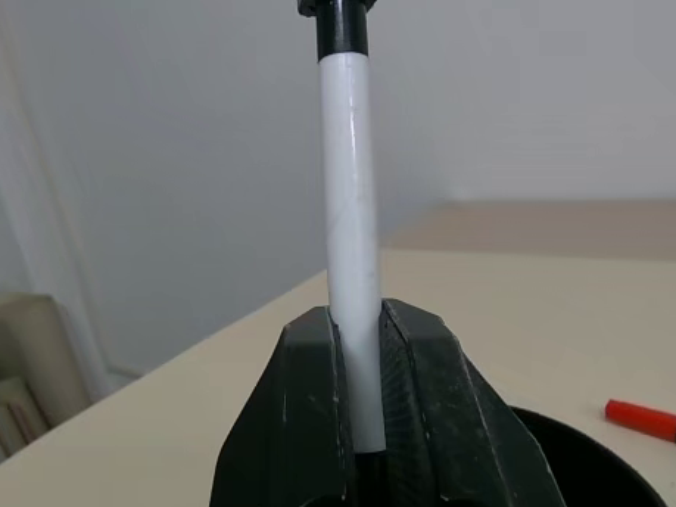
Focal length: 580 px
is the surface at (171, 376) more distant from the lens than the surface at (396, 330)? Yep.
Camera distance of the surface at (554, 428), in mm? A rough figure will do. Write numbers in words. One hundred thirty-five millimetres.
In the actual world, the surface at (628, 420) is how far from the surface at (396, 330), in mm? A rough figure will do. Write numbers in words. Two hundred sixty-one millimetres.
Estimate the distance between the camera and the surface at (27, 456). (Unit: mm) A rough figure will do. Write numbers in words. Three hundred forty-eight millimetres.
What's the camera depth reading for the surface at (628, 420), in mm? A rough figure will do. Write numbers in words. Two hundred ninety-two millimetres.
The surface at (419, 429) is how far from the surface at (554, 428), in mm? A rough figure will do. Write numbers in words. Eighty-five millimetres.
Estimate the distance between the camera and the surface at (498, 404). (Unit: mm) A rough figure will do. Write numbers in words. Sixty-nine millimetres.
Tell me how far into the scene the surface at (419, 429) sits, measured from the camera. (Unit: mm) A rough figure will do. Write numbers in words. Sixty-three millimetres.
